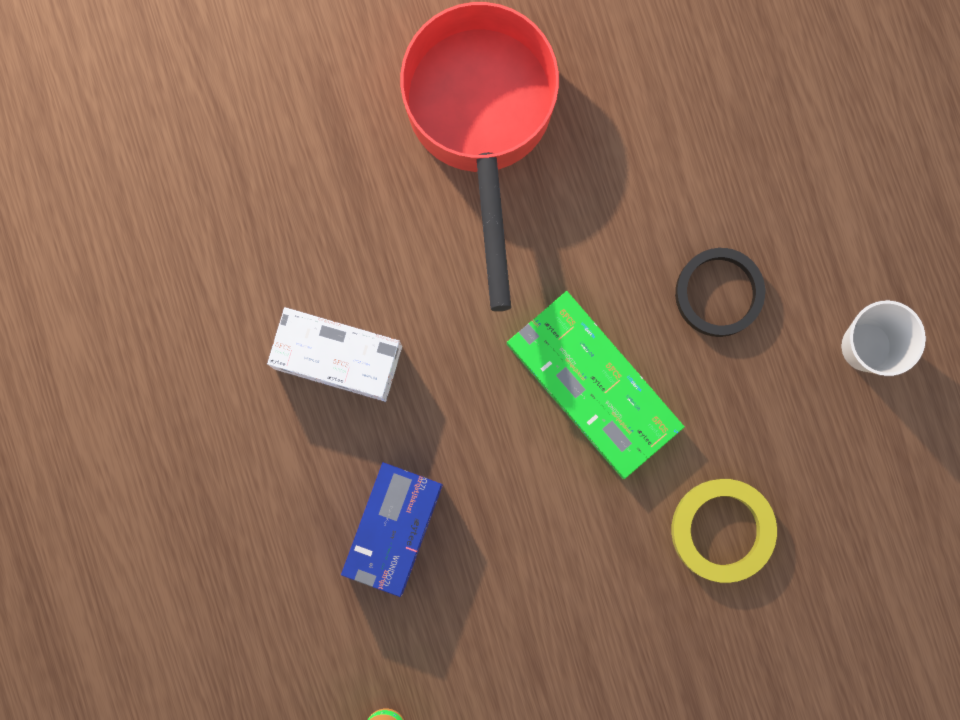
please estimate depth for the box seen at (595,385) 194 cm
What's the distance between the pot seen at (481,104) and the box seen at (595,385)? 34 cm
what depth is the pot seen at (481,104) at 200 cm
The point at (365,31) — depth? 201 cm
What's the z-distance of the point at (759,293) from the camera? 196 cm
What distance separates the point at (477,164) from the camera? 191 cm
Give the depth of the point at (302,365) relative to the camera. 190 cm
